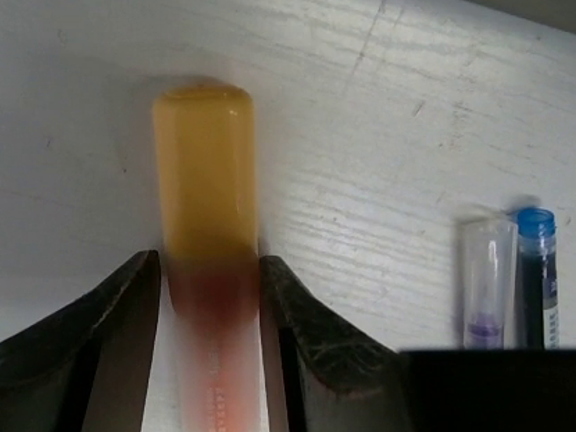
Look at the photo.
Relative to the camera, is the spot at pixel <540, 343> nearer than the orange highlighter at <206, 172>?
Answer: No
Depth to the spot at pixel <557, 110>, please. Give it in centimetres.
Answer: Approx. 15.2 centimetres
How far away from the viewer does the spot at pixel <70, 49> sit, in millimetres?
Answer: Approx. 124 millimetres
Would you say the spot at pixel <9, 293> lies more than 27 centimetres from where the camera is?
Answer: No
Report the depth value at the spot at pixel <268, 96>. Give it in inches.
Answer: Approx. 5.4 inches
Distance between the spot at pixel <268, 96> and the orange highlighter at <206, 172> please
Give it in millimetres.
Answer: Approx. 28 millimetres
